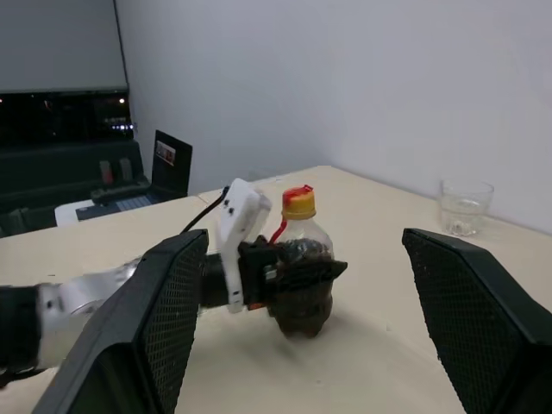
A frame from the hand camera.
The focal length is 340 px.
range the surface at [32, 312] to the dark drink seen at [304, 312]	22.0 centimetres
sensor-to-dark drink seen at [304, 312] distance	32.7 centimetres
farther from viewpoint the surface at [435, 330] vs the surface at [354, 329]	the surface at [354, 329]
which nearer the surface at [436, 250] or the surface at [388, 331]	the surface at [436, 250]
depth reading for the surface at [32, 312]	23.3 centimetres
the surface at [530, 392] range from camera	5.9 centimetres
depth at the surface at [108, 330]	5.9 centimetres
